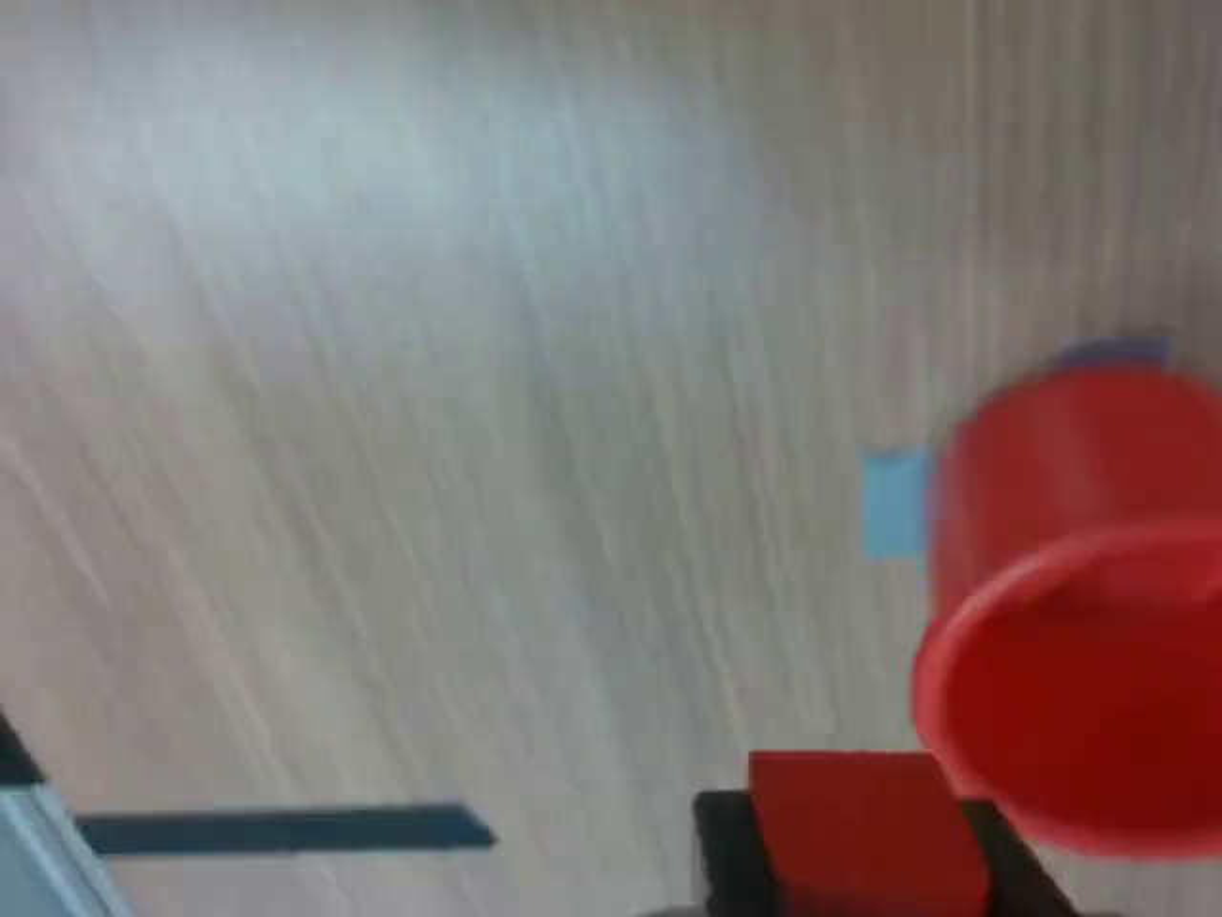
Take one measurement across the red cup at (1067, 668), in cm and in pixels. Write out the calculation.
Physical size: about 10.5 cm
Edges: (1067, 371), (1067, 845)
Size in the image = 845 - 371 = 474 px
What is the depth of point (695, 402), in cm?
29.1
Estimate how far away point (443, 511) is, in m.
0.322
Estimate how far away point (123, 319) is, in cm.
30.1
